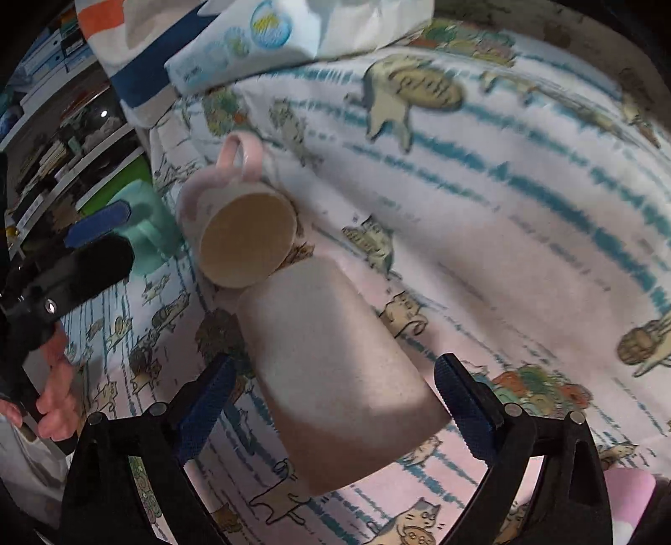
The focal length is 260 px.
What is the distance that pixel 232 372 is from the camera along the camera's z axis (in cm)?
10.1

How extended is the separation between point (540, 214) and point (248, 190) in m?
0.161

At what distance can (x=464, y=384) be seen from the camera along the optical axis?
0.082 meters

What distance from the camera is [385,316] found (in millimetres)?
177

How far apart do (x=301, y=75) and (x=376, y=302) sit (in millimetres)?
150

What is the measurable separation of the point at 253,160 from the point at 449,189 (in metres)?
0.132

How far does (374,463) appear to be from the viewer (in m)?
0.071

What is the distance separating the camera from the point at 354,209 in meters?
0.145

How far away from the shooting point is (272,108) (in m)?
0.121

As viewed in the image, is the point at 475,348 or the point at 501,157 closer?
the point at 501,157

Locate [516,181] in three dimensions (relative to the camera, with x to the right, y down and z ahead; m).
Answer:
(0.055, -0.031, 0.060)

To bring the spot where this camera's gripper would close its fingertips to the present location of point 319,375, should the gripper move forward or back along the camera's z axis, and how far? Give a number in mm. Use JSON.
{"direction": "back", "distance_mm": 36}

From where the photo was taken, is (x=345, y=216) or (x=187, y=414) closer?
(x=187, y=414)

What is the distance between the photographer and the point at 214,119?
0.575 ft

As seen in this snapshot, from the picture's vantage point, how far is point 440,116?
0.210 ft

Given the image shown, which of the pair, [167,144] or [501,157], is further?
[167,144]

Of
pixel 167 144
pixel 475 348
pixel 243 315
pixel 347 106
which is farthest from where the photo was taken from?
pixel 167 144

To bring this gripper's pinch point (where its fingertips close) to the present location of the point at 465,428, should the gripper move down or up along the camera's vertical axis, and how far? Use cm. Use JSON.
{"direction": "down", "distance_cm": 1.7}

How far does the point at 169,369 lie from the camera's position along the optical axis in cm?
17.5

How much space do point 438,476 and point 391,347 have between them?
9.6 centimetres

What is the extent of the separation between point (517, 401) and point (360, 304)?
0.125 meters

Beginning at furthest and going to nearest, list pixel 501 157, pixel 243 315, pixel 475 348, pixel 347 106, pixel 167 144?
1. pixel 167 144
2. pixel 475 348
3. pixel 243 315
4. pixel 347 106
5. pixel 501 157

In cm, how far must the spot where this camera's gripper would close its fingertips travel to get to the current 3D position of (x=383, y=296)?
6.7

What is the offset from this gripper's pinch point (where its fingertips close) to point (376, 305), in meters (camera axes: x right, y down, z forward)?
(0.028, -0.020, 0.053)

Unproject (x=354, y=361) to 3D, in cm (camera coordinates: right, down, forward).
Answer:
(0.7, 3.0, 9.4)

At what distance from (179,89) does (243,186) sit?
5.34 inches

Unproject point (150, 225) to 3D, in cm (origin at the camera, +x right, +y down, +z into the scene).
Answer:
(-19.5, -6.0, 21.7)
